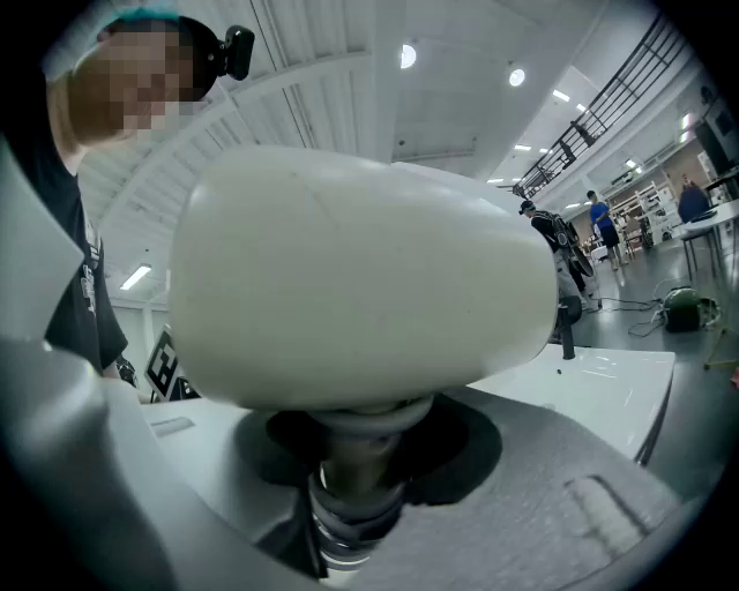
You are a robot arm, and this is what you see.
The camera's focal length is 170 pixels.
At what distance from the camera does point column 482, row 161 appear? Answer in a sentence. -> The distance between the camera and point column 482, row 161 comes out to 4.78 m.
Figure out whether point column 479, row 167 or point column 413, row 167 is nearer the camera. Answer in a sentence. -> For point column 413, row 167 versus point column 479, row 167, closer to the camera is point column 413, row 167.
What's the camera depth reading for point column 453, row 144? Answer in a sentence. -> The distance between the camera and point column 453, row 144 comes out to 4.55 m.
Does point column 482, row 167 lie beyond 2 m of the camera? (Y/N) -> Y
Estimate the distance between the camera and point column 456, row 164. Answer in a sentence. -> The distance from the camera to point column 456, row 164 is 5.01 m.
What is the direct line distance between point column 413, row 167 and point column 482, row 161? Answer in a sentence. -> The distance of point column 413, row 167 from point column 482, row 161 is about 4.14 m.
